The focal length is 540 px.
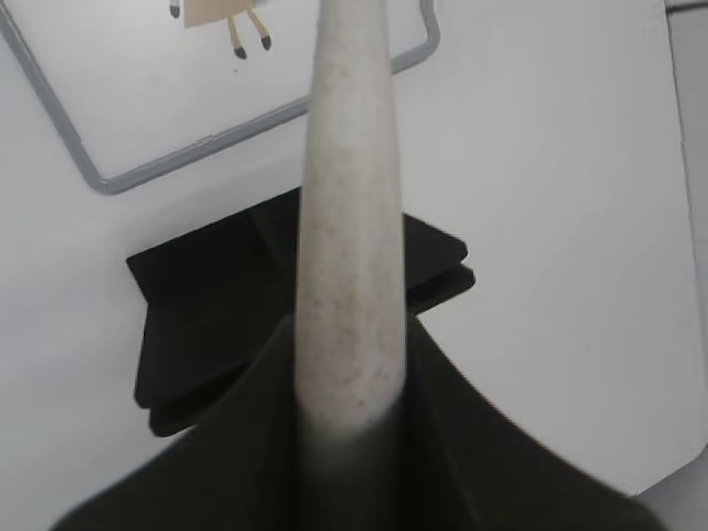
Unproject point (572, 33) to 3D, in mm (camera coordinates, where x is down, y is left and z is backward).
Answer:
(-139, -142, -361)

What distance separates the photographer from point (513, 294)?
40.2cm

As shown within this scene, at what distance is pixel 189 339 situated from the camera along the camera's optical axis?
0.260 m

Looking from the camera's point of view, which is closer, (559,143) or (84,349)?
(84,349)

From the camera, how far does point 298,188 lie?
33.5 centimetres

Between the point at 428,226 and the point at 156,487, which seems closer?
the point at 156,487

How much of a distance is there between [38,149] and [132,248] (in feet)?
0.230

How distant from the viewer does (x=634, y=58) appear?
0.381m

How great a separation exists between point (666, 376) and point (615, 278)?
0.118m

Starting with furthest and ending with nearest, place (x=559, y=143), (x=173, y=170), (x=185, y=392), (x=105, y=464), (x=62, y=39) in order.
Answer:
(x=559, y=143) → (x=105, y=464) → (x=173, y=170) → (x=62, y=39) → (x=185, y=392)

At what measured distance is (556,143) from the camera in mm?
380

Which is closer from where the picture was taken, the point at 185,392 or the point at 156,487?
the point at 156,487

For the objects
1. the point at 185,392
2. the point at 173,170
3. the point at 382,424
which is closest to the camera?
the point at 382,424

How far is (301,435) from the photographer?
9.2cm

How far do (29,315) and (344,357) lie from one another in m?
0.287

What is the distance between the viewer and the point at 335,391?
0.089 m

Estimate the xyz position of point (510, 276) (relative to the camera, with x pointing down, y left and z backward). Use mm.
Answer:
(22, -113, -398)

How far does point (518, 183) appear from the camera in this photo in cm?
37.9

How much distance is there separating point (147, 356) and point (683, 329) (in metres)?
0.428

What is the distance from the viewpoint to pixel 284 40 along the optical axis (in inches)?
12.00

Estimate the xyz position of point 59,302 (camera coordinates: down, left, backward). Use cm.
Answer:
(3.3, 16.9, -31.2)

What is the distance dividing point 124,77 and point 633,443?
48.9 cm

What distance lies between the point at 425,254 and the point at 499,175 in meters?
0.142
